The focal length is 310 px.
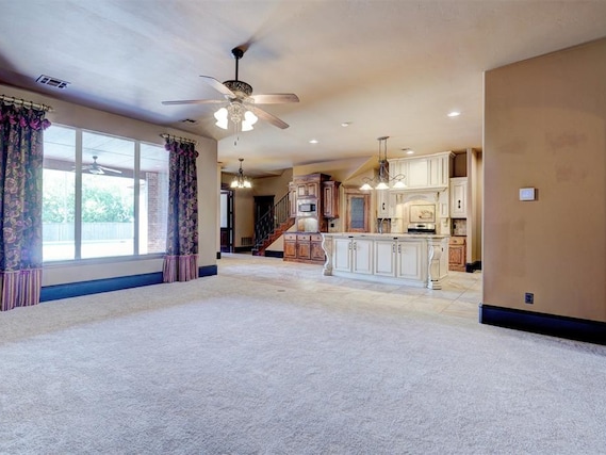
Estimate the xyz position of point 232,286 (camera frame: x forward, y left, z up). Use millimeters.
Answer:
(5785, 1308, -1090)

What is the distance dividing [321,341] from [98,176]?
15.9 feet

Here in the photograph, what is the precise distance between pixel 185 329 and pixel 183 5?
311cm

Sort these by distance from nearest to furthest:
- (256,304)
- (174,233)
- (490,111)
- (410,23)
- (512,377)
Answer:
(512,377), (410,23), (490,111), (256,304), (174,233)

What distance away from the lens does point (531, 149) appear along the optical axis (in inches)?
137

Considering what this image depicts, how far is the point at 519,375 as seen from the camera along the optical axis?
239 centimetres

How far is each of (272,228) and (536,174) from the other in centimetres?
1012

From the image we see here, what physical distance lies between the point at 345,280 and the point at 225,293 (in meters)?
2.61

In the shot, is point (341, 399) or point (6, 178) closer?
point (341, 399)

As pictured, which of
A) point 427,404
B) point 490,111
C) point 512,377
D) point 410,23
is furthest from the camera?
point 490,111

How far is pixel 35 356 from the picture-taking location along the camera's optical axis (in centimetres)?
268

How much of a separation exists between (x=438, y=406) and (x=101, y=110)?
6.20 meters

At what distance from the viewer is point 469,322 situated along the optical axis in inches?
148

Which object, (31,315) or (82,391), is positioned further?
(31,315)

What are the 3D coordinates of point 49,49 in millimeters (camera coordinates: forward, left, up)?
(3405, 2764, 1941)

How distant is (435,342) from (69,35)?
4789 mm

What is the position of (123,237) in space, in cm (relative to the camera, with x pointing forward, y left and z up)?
(569, 328, -17)

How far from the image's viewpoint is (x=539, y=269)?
3.43 meters

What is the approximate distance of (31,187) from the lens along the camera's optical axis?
4.43m

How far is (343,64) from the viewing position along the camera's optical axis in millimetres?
3636

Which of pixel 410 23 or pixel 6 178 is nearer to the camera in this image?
pixel 410 23

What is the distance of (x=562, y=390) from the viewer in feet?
7.11

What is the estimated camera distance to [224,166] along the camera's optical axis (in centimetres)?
1080
